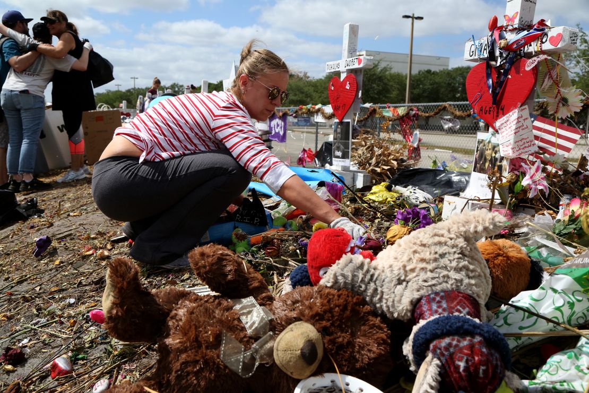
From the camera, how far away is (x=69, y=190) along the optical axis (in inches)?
197

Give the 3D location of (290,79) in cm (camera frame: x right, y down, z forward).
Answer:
(-3, -80, 271)

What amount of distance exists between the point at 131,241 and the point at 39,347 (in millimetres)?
1030

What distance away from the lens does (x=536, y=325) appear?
1.16m

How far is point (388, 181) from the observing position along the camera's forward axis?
166 inches

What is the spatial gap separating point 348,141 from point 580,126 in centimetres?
244

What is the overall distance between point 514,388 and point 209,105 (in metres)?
1.84

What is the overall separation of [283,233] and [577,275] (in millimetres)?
1489

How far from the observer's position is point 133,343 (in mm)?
1598

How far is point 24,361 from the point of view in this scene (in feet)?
5.26

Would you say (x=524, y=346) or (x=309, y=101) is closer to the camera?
(x=524, y=346)

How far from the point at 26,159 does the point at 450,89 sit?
2090 inches

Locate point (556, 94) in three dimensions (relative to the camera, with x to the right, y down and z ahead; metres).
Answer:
(1.76, -0.69, 2.64)

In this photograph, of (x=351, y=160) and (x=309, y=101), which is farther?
(x=309, y=101)

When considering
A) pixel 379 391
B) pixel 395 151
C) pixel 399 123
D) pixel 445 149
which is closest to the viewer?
pixel 379 391

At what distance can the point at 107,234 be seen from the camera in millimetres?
3021

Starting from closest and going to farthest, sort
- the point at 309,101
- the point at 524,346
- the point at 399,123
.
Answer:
the point at 524,346 < the point at 399,123 < the point at 309,101

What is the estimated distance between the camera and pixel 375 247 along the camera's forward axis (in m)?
1.51

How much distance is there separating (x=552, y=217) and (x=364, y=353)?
2.04m

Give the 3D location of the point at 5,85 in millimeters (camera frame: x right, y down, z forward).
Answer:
(-3405, -1304, 4637)

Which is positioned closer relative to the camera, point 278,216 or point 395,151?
point 278,216

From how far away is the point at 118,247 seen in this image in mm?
2688

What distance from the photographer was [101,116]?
6734mm
